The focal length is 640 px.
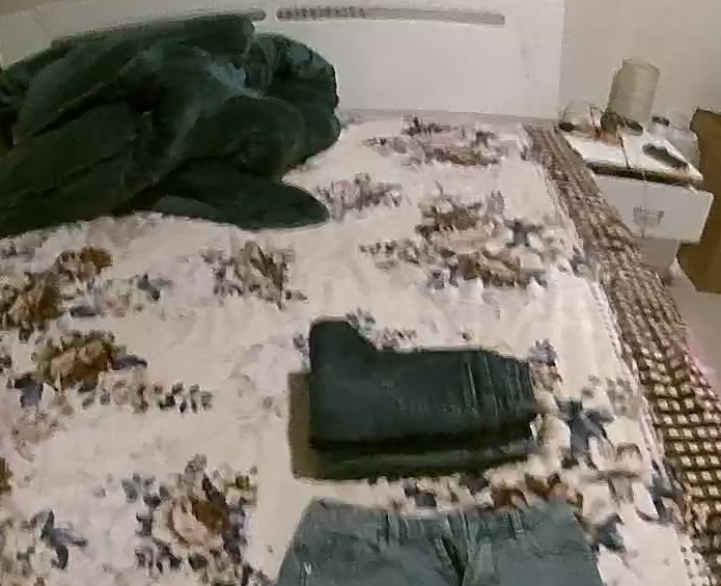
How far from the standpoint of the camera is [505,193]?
1.586 meters

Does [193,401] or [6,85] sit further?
[6,85]

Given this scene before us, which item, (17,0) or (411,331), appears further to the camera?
(17,0)

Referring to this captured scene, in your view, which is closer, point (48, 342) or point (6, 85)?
point (48, 342)

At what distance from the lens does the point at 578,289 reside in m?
1.269

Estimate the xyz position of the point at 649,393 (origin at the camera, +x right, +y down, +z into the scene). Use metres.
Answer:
(0.512, 0.152, 1.037)

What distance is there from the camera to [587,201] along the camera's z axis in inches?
62.59

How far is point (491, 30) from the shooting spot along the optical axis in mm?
1966

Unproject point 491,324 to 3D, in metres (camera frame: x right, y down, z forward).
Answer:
(0.242, 0.052, 1.171)

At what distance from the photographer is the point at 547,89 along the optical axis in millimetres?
2068

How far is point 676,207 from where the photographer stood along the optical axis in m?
1.914

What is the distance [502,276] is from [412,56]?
41.09 inches

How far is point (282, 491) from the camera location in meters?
0.873

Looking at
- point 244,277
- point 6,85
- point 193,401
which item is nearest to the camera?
point 193,401

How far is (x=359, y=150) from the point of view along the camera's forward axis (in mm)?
1732

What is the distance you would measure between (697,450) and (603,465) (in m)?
0.190

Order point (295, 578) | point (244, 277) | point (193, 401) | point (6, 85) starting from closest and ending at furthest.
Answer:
point (295, 578) < point (193, 401) < point (244, 277) < point (6, 85)

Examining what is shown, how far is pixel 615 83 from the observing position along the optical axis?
2112 mm

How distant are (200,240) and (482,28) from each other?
1222mm

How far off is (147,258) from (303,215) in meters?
0.358

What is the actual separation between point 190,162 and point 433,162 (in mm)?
635

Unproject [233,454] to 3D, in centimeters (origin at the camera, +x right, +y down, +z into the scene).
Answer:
(-19.1, 24.0, 92.3)

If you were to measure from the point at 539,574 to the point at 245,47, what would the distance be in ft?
4.724
